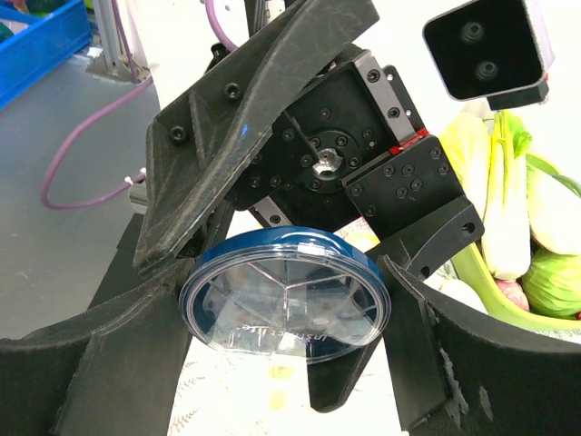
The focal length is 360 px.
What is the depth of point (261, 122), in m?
0.118
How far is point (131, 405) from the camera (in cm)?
8.6
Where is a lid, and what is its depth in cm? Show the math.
Position in the image: (287, 291)
Endpoints: (188, 278), (389, 306)
Apparent size = sqrt((389 - 188)^2 + (306 - 278)^2) = 203 px
True size: about 6.7 cm
Distance = focal length * true size / apparent size = 360 * 6.7 / 203 = 11.9 cm
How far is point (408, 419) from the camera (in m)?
0.108
